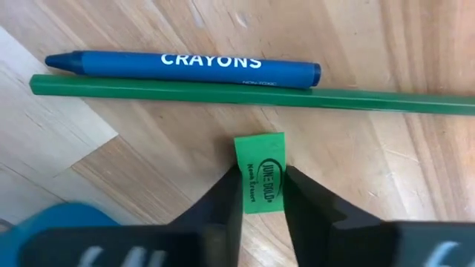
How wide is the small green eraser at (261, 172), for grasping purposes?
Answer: 18 millimeters
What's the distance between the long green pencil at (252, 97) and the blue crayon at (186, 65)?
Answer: 23 millimeters
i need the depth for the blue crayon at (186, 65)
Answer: 73 millimeters
